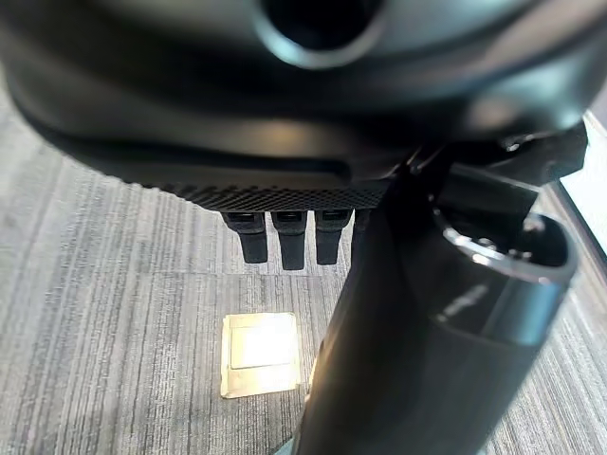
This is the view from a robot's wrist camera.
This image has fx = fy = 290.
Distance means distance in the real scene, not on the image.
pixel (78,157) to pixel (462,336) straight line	9.0 cm
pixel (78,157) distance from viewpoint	6.0 cm
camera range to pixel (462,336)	6.3 cm
